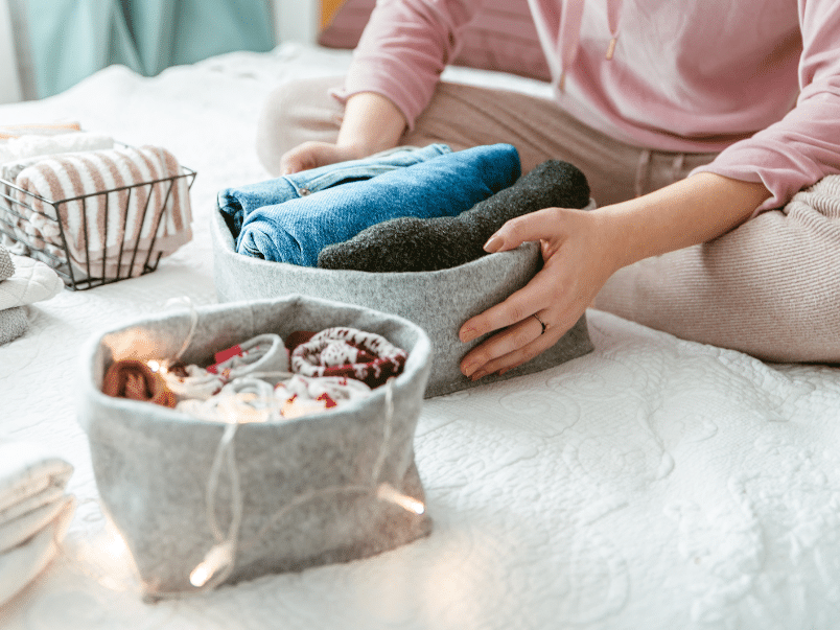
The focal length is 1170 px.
> Teleop here, how wide is the striped folded cloth near <109, 211> so I can set the jaws? Report lengths in millimetres.
176 millimeters
> I want to know how far the rolled denim garment near <377, 202> is from the camera. Report lengths in millimetres.
1025 millimeters
> The rolled denim garment near <377, 202> is how far from the striped folded cloth near <109, 211>? Report lengths in millimetres.
299 millimeters
